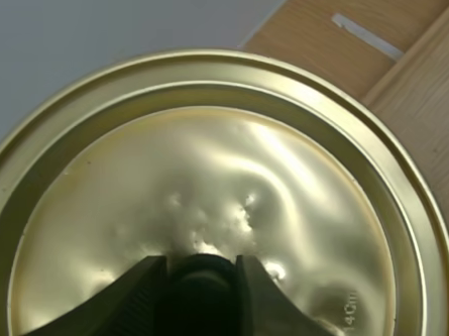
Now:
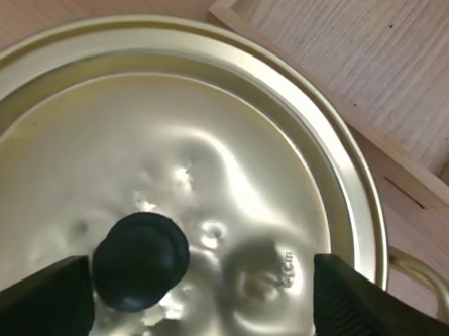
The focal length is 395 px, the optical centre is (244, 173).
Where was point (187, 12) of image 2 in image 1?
hidden
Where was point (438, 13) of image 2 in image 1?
out of view
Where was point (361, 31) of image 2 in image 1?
[414, 154]
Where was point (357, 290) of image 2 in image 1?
on the gripper
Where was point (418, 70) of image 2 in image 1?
out of view
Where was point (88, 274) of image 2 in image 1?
on the gripper
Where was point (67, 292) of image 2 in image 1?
on the gripper
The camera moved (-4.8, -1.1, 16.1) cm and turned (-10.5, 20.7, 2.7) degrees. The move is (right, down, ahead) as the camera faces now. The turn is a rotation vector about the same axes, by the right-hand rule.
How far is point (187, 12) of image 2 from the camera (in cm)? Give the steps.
Match in image 1: hidden, so can't triangulate
Depth ~ 21.7 cm
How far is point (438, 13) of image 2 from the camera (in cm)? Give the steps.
Match in image 1: out of view, so can't triangulate
Depth ~ 22.7 cm
